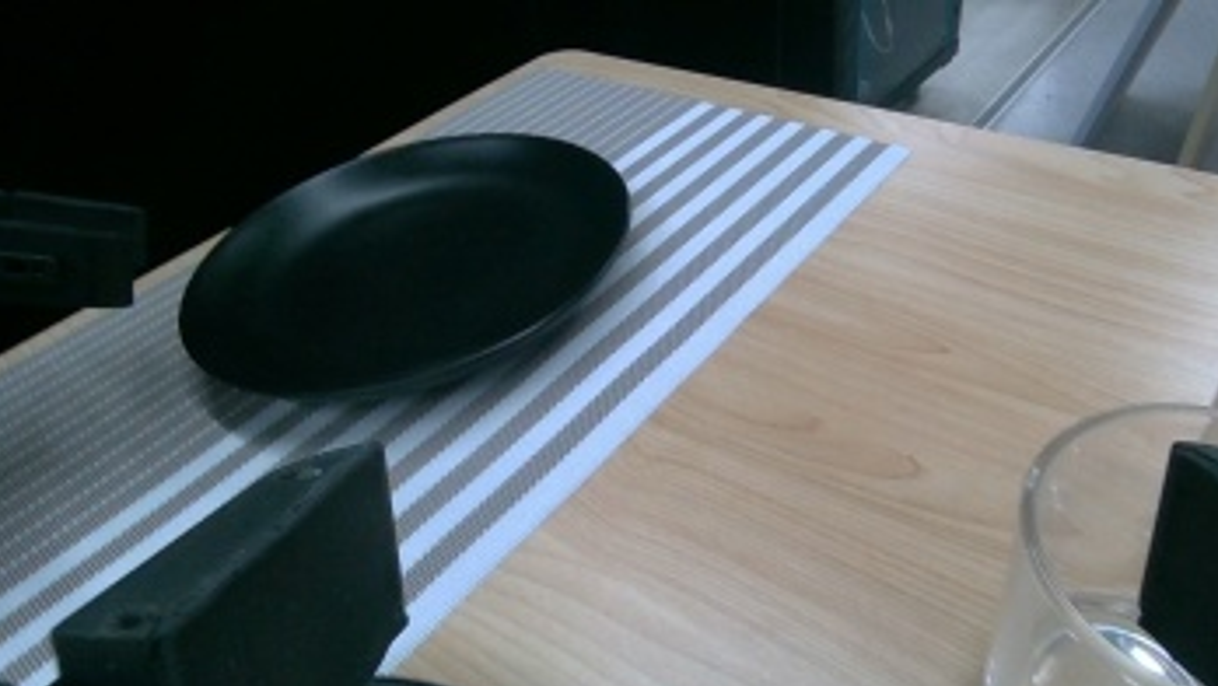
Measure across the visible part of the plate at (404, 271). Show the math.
Actual size ~ 20.6 cm
Edge pixels: (179, 326), (627, 214)
Apparent size = sqrt((627 - 179)**2 + (326 - 214)**2) = 462 px
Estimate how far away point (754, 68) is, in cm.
138.0
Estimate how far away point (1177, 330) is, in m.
0.304
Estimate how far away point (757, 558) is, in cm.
25.1
